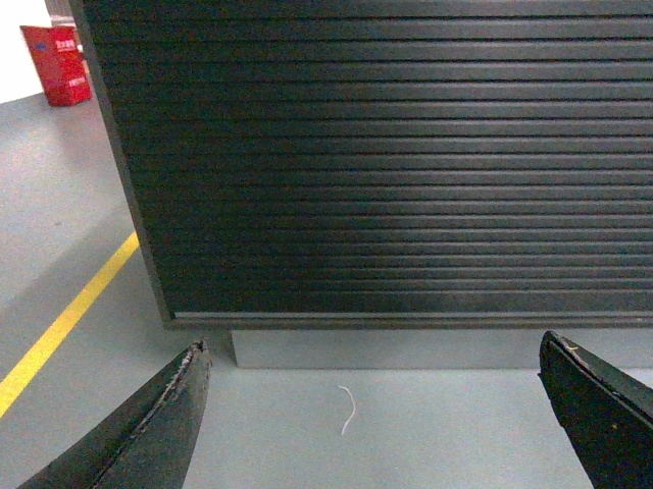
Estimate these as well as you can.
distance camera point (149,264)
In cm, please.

Roughly 64.0 centimetres

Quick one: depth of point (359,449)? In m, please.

Roughly 0.683 metres

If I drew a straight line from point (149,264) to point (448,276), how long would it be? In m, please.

Roughly 0.469 metres

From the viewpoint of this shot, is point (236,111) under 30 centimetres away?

No

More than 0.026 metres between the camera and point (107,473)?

Yes

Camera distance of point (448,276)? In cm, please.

Roughly 64.3 centimetres

